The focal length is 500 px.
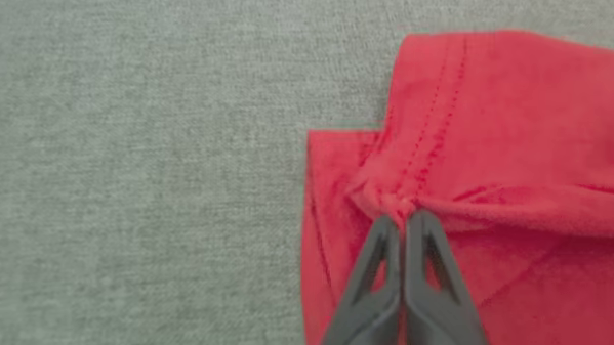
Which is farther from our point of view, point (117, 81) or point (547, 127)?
point (117, 81)

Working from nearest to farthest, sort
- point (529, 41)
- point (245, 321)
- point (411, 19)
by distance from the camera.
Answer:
1. point (245, 321)
2. point (529, 41)
3. point (411, 19)

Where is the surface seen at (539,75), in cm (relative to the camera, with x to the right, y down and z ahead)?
(6.9, -2.9, 13.9)

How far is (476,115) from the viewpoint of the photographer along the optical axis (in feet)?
0.432

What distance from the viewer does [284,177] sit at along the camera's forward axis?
0.130 metres

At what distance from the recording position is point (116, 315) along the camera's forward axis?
0.111 meters

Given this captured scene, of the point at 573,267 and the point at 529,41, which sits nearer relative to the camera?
the point at 573,267

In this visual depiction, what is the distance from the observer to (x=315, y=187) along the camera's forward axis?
12.6 centimetres

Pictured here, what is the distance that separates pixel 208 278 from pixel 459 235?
6.0 cm

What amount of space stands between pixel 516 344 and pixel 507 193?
1.42 inches

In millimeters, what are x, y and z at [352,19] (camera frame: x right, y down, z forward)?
(16, -50, 167)

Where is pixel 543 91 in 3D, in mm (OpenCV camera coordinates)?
(68, -24, 135)

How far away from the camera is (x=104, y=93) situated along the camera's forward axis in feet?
0.484

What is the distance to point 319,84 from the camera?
0.149m

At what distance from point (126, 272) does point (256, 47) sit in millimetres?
78

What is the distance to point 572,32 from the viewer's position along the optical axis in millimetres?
167

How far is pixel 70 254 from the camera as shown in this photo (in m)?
0.120

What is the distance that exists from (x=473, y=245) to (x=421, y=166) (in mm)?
23

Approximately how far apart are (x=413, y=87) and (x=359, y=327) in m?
0.085

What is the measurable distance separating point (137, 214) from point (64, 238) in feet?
0.054

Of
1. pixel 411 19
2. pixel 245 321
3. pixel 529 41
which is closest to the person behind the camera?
pixel 245 321

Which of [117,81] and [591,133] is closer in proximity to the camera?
[591,133]

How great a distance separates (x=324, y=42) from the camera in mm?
161
